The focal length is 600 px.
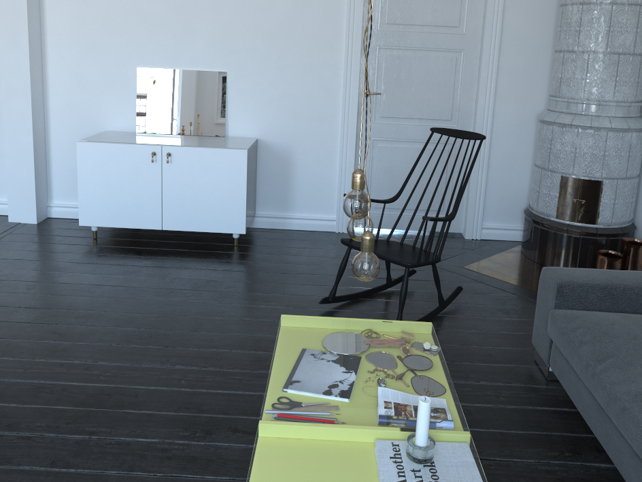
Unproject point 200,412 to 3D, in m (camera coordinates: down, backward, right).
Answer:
(0.68, -2.50, -0.48)

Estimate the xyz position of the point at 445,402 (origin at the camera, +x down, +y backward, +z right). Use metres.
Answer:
(2.79, -10.92, 2.19)

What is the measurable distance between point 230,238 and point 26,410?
228cm

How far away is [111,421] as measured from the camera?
2422mm

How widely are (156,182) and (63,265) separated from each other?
0.81 m

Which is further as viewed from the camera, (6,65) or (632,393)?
(6,65)

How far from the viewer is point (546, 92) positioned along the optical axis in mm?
4496

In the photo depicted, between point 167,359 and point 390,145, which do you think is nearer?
point 167,359

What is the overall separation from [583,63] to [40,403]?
3674 mm

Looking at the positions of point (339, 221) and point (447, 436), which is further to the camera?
point (447, 436)

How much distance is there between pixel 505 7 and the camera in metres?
4.31

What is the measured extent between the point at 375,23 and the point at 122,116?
6.91 feet

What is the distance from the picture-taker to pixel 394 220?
4902 mm

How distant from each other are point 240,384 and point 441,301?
1315 millimetres

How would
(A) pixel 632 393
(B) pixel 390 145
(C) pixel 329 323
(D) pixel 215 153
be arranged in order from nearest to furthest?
(A) pixel 632 393, (D) pixel 215 153, (B) pixel 390 145, (C) pixel 329 323

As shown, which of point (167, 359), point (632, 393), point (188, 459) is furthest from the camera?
point (167, 359)

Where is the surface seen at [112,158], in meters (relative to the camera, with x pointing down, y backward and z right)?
(-0.57, -4.18, -1.46)

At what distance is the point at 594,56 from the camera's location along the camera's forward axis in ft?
12.6

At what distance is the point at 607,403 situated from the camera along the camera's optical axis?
2.15 m

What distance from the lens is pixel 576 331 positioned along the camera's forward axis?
2518 mm

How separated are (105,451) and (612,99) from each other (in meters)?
3.57

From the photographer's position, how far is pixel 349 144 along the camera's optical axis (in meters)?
4.63

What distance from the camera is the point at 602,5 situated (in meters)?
3.72
